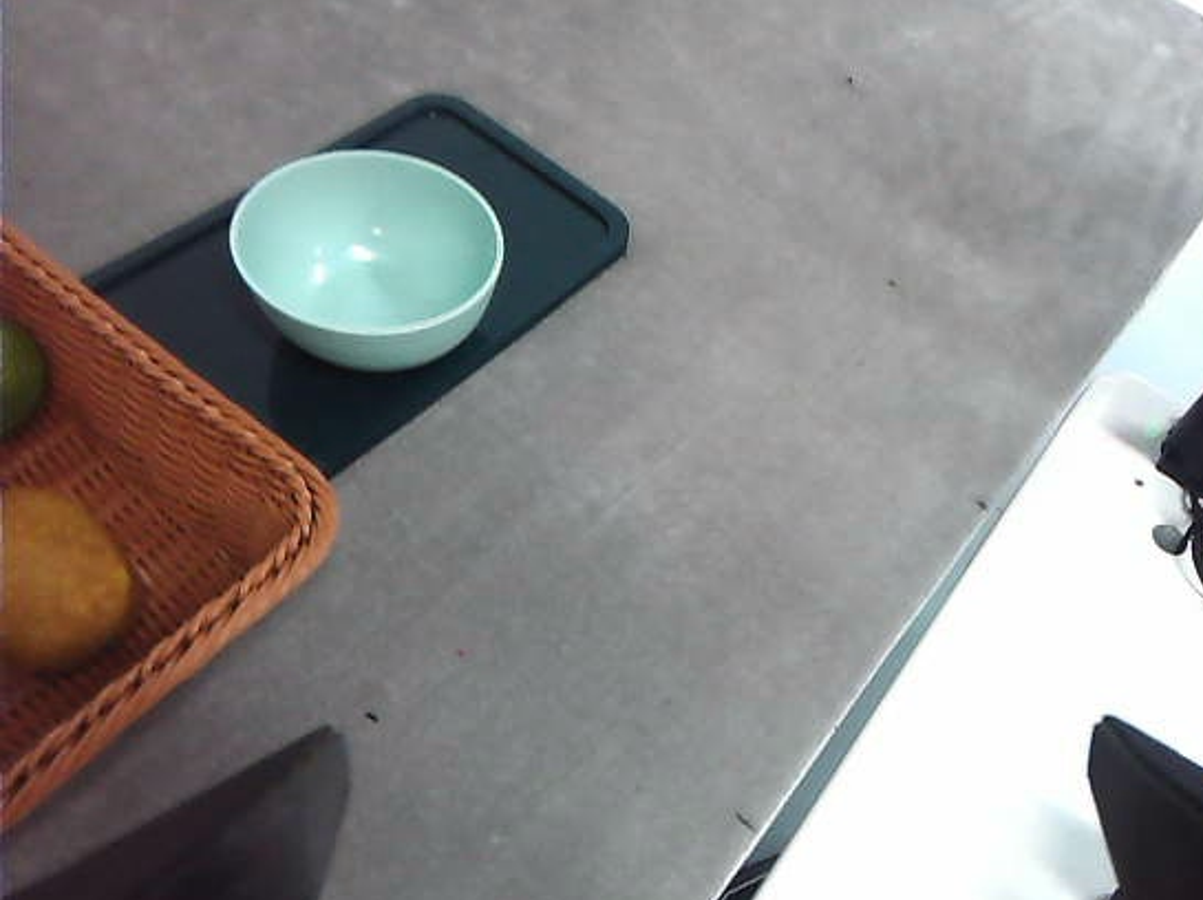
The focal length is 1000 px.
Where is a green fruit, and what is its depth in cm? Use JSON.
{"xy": [23, 358], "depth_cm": 41.1}
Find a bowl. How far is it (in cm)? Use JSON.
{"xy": [369, 252], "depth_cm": 52.7}
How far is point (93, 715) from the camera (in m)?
0.329
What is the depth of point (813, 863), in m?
0.413
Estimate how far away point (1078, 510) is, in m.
0.542
